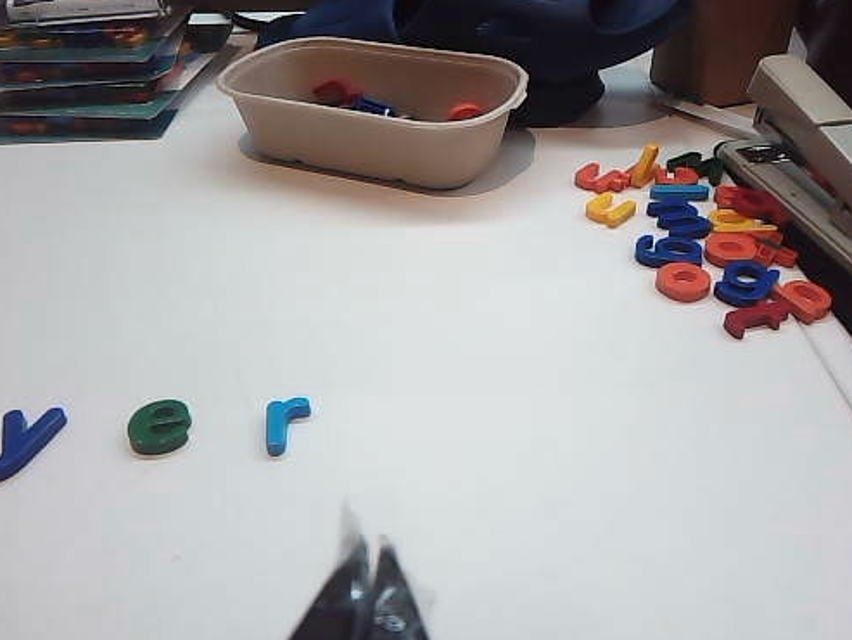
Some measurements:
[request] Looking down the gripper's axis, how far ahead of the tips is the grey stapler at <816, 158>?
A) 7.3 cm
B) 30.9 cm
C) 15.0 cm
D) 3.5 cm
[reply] B)
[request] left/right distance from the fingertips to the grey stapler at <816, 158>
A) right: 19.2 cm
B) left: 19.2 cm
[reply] A)
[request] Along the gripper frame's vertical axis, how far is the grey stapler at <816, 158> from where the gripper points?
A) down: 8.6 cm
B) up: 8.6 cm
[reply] A)
